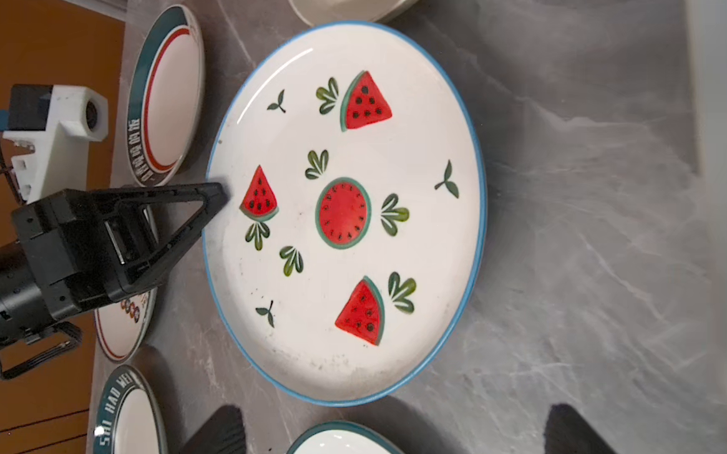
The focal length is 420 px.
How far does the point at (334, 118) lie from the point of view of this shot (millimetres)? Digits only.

257

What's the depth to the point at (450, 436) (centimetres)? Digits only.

24.2

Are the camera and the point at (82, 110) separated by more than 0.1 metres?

yes

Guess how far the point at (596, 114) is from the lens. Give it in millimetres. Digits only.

189

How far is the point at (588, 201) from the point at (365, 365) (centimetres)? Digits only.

14.3

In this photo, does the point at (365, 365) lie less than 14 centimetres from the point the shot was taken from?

no

